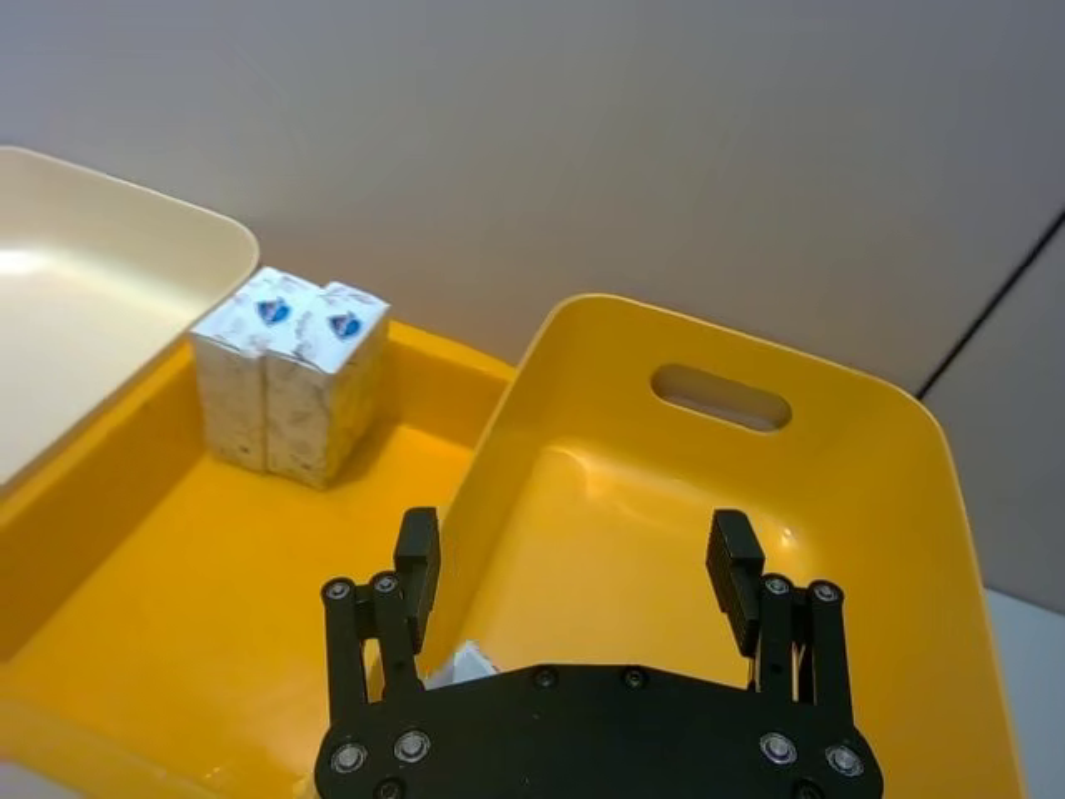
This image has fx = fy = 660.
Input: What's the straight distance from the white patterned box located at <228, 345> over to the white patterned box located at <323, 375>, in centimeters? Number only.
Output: 4.6
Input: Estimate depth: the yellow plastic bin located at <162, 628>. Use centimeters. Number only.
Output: 30.6
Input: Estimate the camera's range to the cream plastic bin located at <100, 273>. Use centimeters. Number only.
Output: 45.6
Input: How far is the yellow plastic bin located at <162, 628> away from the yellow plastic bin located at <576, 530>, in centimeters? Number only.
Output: 21.7
